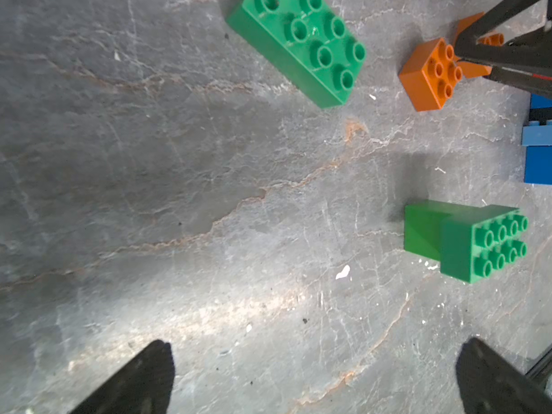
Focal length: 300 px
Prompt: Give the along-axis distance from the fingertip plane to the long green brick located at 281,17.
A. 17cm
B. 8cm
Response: B. 8cm

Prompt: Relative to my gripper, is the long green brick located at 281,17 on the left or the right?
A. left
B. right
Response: A. left

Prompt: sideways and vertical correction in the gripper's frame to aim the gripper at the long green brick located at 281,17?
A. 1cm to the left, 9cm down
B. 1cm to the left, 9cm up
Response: B. 1cm to the left, 9cm up

